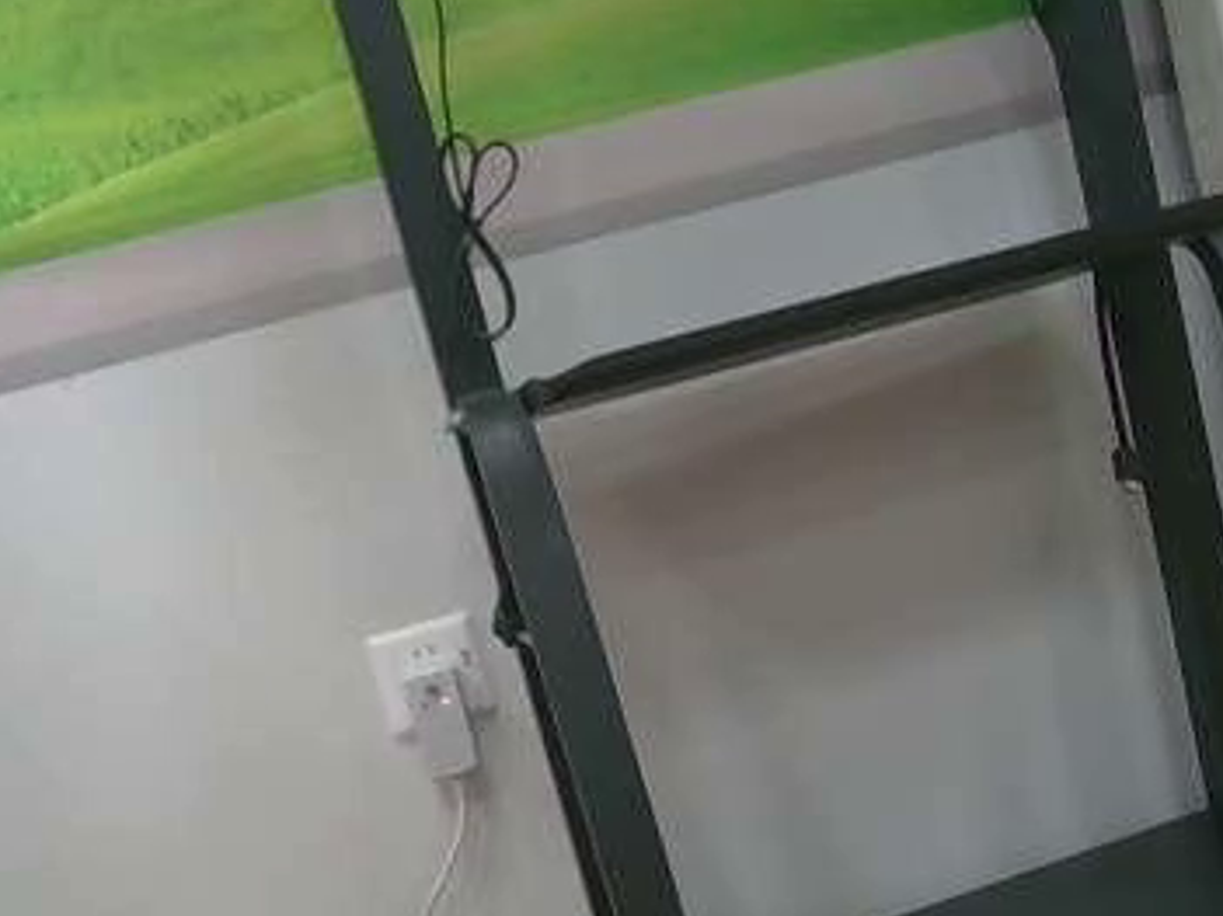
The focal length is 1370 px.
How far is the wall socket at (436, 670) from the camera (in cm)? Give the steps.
Real size ≈ 8.4 cm
Edge pixels: (378, 689), (477, 658)
Size in the image = √((477 − 378)² + (689 − 658)²) = 104 px
Depth = focal length × real size ÷ size in the image = 1370 × 8.4 ÷ 104 = 110.7 cm
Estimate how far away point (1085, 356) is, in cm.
117.0
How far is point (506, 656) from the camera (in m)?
1.120
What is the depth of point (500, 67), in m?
1.057
